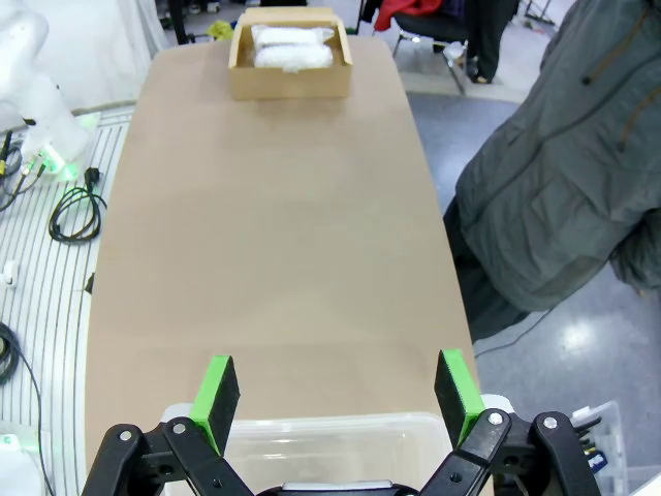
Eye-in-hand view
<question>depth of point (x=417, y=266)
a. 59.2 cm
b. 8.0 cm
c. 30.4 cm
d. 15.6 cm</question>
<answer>a</answer>
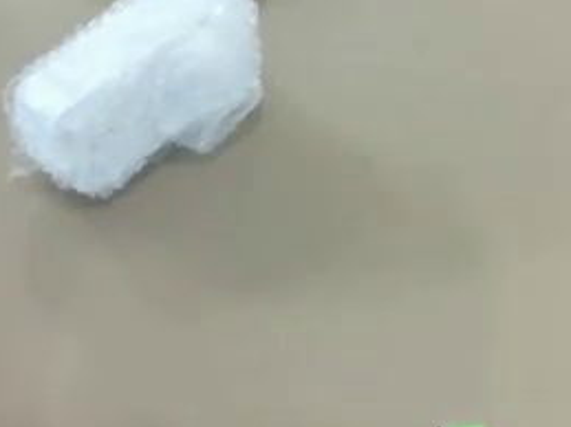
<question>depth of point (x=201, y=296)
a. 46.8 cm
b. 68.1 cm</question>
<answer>a</answer>
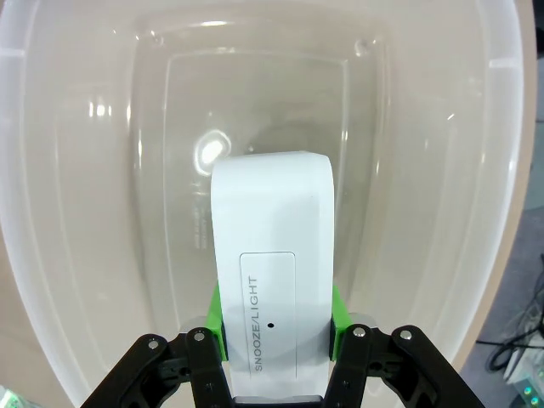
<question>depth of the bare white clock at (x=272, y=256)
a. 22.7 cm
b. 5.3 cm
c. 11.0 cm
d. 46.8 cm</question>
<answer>c</answer>
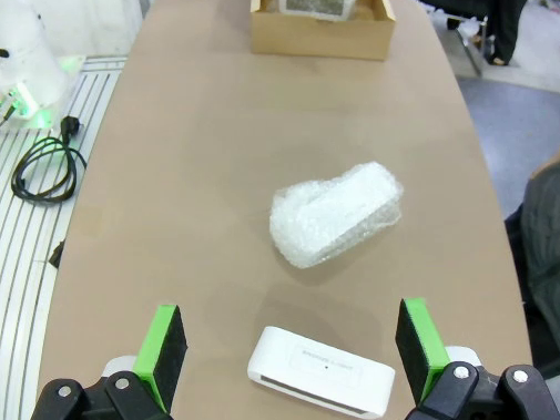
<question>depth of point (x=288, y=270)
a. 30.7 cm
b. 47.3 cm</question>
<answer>b</answer>
